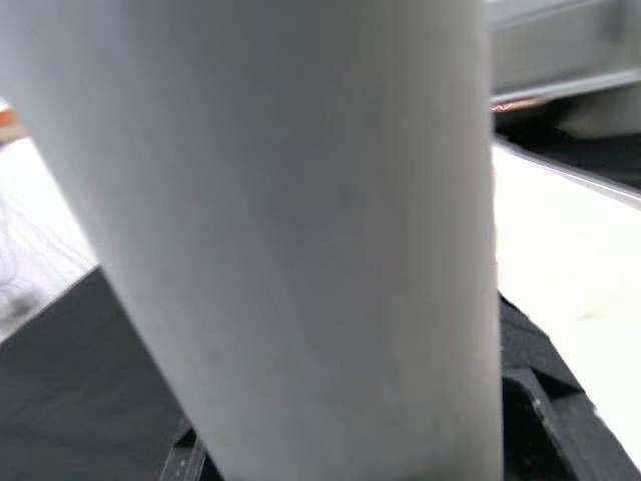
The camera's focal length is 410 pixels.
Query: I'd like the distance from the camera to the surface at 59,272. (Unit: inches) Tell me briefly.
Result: The estimated depth of the surface at 59,272 from the camera is 20.1 in.
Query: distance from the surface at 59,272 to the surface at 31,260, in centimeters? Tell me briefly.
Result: The distance from the surface at 59,272 to the surface at 31,260 is 7.9 cm.
